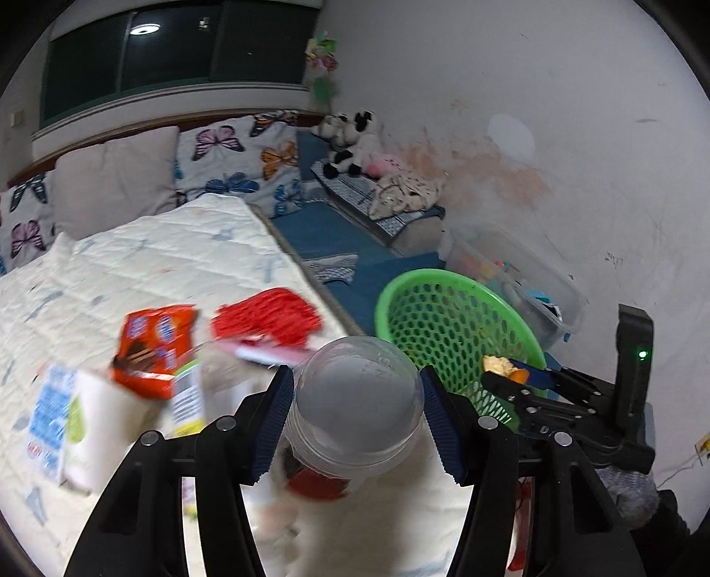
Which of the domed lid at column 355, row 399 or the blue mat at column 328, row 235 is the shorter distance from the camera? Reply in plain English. That's the domed lid.
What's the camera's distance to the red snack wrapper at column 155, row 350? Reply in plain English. Somewhere near 20.5 cm.
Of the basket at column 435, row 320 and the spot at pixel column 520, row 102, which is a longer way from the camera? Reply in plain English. The spot at pixel column 520, row 102.
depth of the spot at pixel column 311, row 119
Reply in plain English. Around 118.6 cm.
